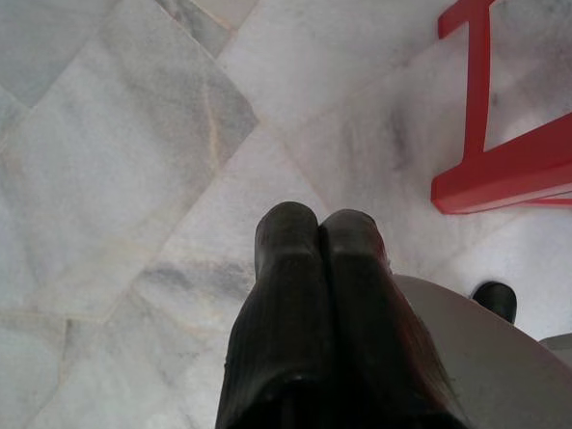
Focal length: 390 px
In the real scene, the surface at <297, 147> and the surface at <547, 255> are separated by 441 mm, point to point.
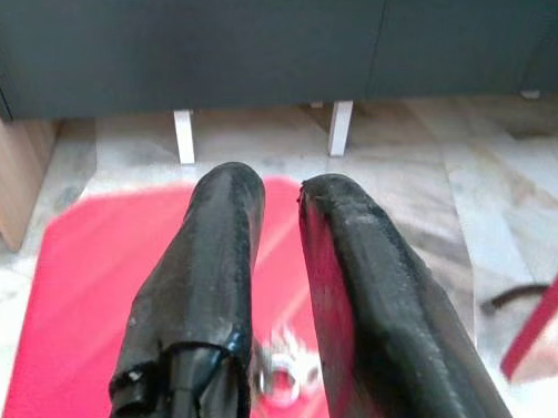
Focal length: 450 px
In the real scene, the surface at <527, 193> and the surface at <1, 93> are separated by 1231 mm, point to point.
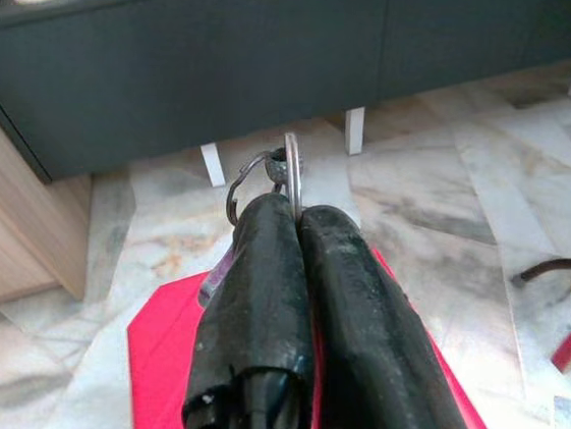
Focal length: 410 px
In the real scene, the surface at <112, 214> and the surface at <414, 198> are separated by 817 mm, point to point.
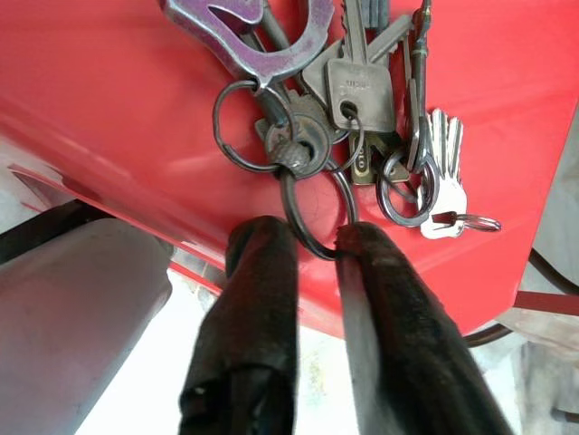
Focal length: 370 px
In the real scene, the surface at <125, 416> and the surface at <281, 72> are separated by 572 mm, point to point.
